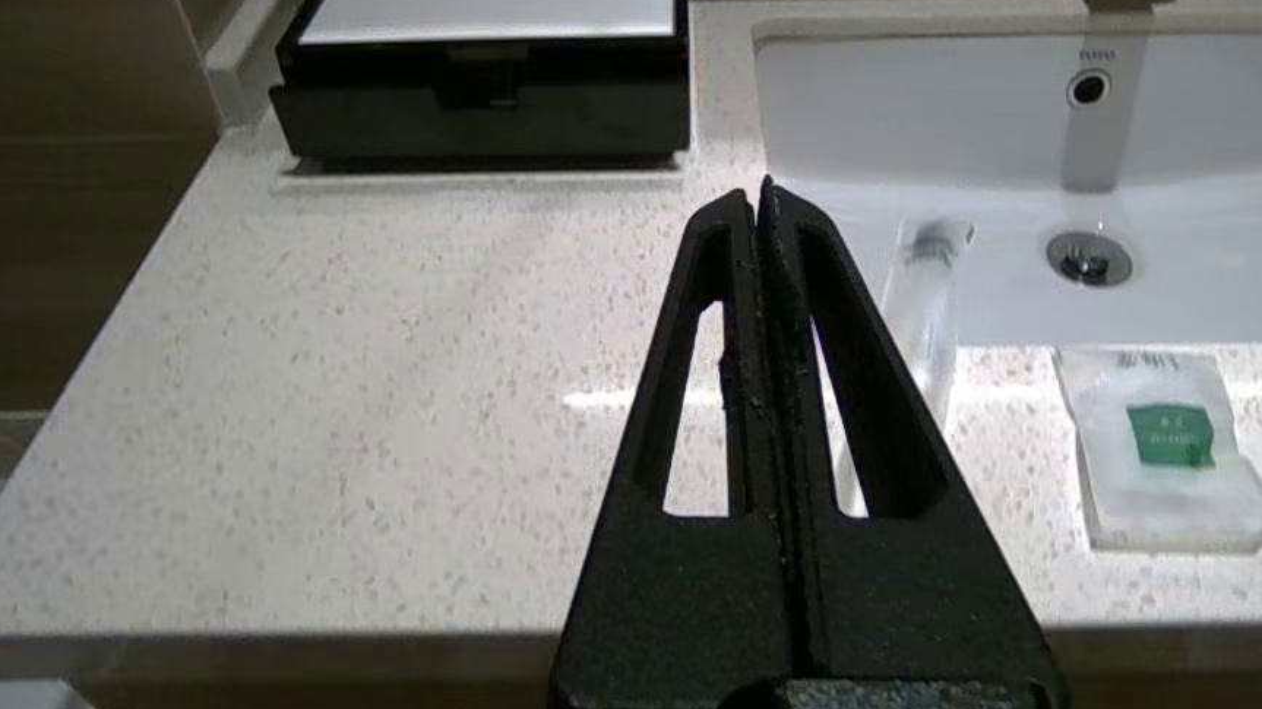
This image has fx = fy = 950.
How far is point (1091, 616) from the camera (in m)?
0.33
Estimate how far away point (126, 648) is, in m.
0.34
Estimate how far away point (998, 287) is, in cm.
66.5
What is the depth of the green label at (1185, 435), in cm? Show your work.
True span: about 2.9 cm
Endpoints: (1134, 435), (1214, 435)
Apparent span = 1214 - 1134 = 80 px
Distance from the camera = focal length * true span / apparent span = 950 * 2.9 / 80 = 34.4 cm
